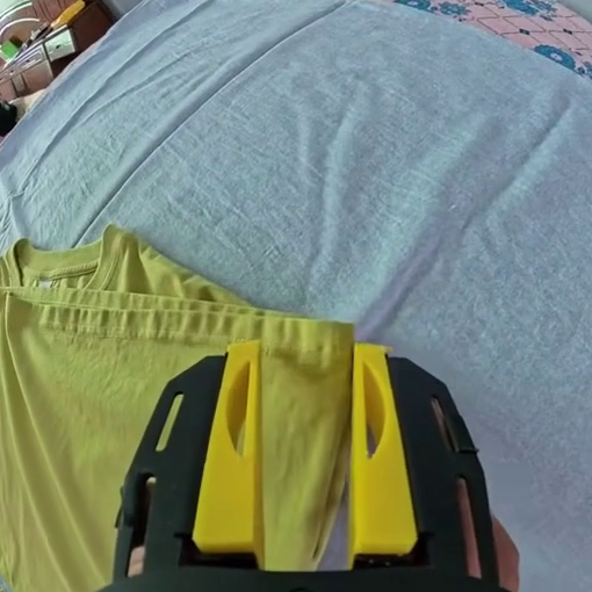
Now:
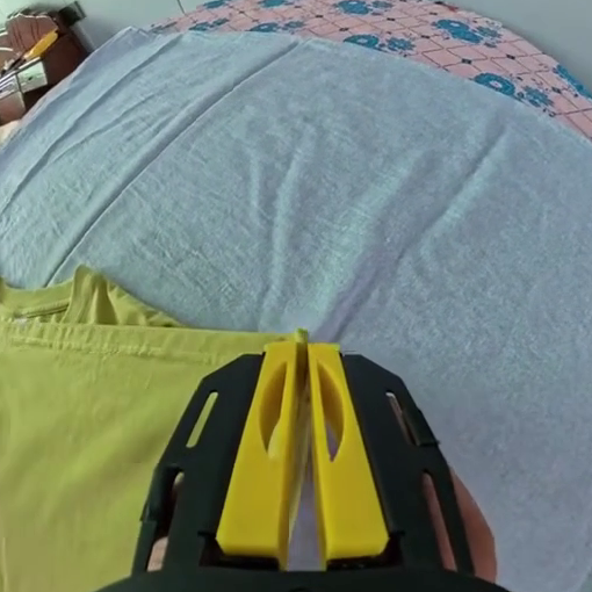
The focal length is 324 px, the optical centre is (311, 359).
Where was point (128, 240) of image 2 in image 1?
[162, 199]
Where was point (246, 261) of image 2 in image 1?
[294, 222]
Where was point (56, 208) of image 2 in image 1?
[85, 168]
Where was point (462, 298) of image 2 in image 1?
[532, 278]
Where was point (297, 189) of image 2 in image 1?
[351, 148]
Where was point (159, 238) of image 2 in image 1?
[197, 196]
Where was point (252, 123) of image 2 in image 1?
[298, 79]
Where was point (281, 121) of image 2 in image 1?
[330, 77]
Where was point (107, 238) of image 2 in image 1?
[139, 197]
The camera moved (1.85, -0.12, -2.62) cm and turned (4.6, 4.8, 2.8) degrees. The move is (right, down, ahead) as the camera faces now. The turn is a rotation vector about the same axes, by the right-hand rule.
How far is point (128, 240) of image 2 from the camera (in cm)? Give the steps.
Same point in image 1: (162, 199)
Lens distortion: too large to triangulate
Depth by eye ≈ 32.0 cm
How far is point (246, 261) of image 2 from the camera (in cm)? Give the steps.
Same point in image 1: (294, 222)
Lens distortion: small
Without the rotation = (294, 222) rotated by (-4.6, -4.8, -2.8) degrees = (262, 252)
Parallax in x = 262 − 246 = 16 px
Pixels from centre = 262 − 311 = -49 px
Depth = (focal length × move right − pixels from centre × move ahead) ÷ parallax = (324 × 1.85 − (-49) × (-2.62)) ÷ 16 = (599.4 − 128.38) ÷ 16 = 471.02 ÷ 16 = 29.4 cm
